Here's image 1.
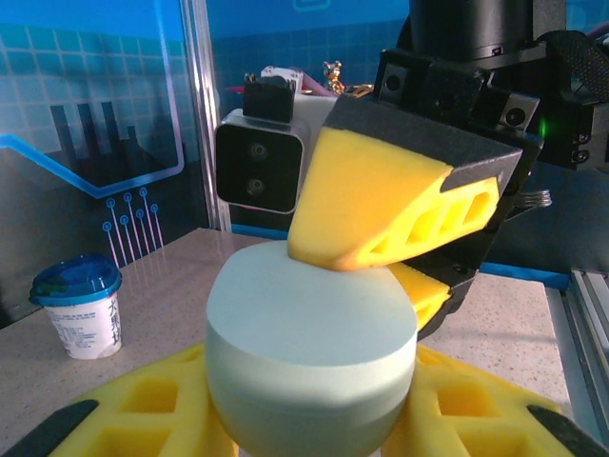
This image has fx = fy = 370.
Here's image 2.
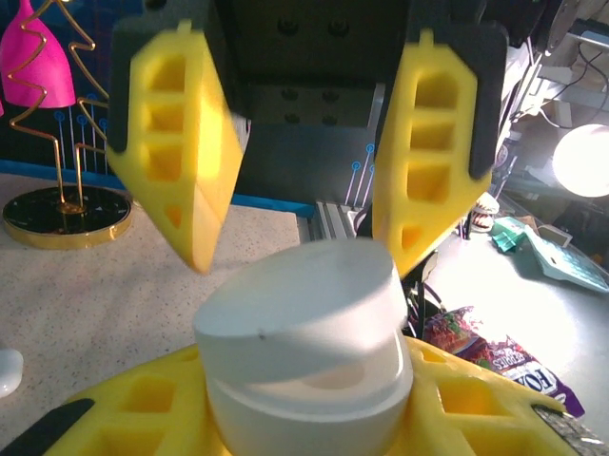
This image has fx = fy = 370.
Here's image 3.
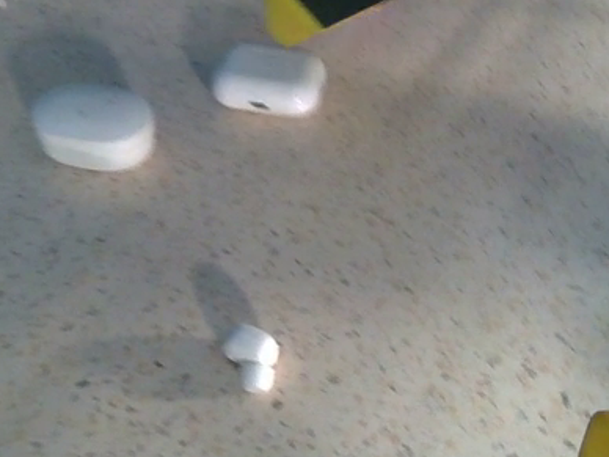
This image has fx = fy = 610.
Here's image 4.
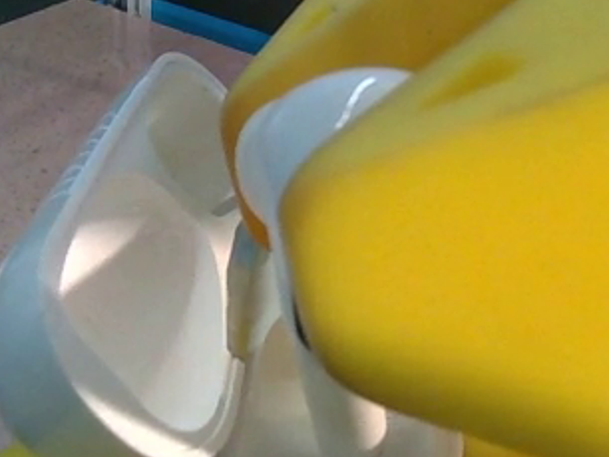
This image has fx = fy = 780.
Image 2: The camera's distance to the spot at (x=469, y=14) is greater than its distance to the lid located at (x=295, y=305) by 3.5 cm.
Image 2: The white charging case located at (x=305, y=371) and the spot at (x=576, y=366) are 56.2 cm apart.
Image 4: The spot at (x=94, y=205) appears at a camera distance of 6.4 cm.
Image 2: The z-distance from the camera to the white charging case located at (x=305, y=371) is 5.5 cm.
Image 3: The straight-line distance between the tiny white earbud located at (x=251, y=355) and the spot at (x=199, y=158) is 11.8 cm.
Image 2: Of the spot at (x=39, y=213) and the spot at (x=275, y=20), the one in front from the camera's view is the spot at (x=275, y=20).
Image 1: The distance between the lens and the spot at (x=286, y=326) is 6.3 cm.
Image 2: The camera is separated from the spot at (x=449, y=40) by 9.2 cm.
